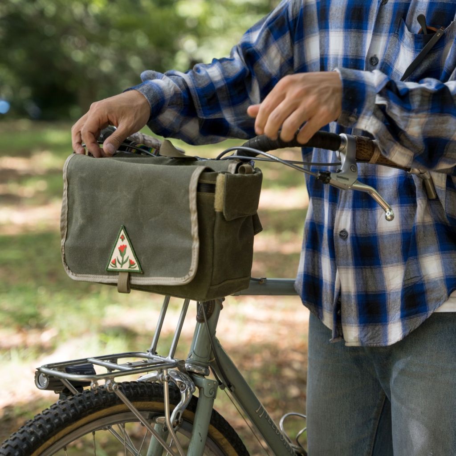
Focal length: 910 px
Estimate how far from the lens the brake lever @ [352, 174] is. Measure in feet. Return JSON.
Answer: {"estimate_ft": 4.1}
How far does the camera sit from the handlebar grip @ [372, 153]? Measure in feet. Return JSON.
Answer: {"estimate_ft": 4.1}
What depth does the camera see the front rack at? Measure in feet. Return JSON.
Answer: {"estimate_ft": 4.3}
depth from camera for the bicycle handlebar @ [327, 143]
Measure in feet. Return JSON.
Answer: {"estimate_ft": 4.0}
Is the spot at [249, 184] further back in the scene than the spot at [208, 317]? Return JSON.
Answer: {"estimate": false}
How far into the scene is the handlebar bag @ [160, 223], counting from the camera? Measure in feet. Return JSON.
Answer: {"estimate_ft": 4.0}
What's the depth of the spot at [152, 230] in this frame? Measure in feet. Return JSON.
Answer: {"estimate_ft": 4.0}
